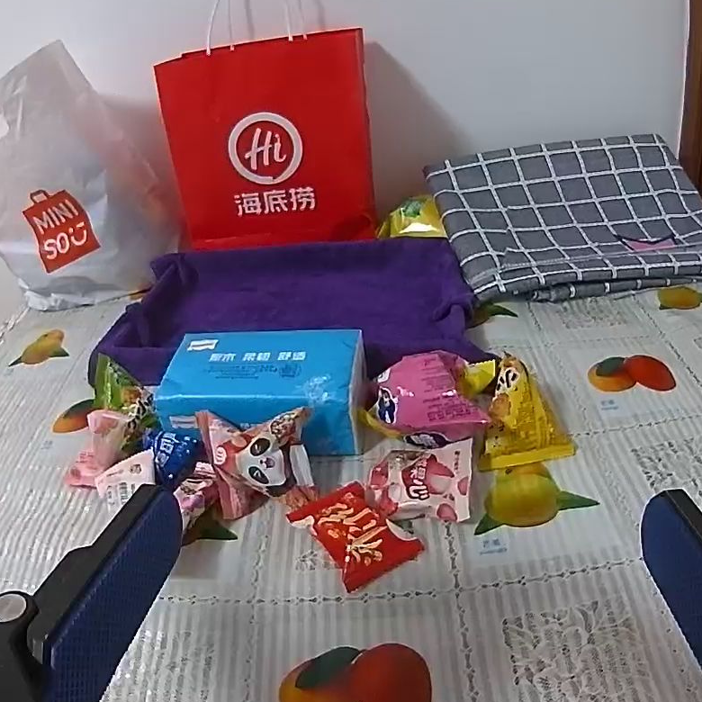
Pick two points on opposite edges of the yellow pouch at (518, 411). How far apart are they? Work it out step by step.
Real size ≈ 8.0 cm
Endpoints: (508, 354), (528, 462)
Apparent size = √((528 − 508)² + (462 − 354)²) = 110 px
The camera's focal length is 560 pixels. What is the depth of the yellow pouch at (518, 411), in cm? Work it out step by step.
Distance from the camera = focal length × real size / apparent size = 560 × 8.0 / 110 = 40.7 cm
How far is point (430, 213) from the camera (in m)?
0.647
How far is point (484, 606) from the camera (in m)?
0.295
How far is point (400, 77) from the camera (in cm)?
64.8
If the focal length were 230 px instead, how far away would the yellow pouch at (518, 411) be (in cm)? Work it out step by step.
Distance from the camera = focal length × real size / apparent size = 230 × 8.0 / 110 = 16.7 cm
